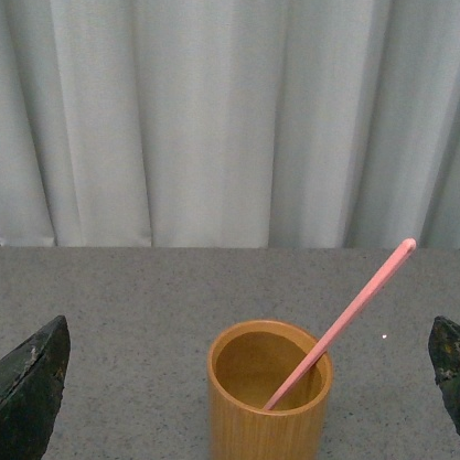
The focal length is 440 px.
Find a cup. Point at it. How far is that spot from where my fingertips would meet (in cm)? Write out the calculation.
Where the fingertips would meet: at (238, 328), depth: about 10.0 cm
Cup: at (261, 449), depth: about 26.6 cm
Forward = object depth - fingertip depth = 26.6 - 10.0 = 16.6 cm
Right of the fingertips: about 2.7 cm
Down from the fingertips: about 11.1 cm
Distance = sqrt(forward^2 + right^2 + down^2) = sqrt(16.6^2 + 2.7^2 + 11.1^2) = 20.2 cm
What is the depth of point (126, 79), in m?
0.515
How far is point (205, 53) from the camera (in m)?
0.509
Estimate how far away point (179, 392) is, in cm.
41.9
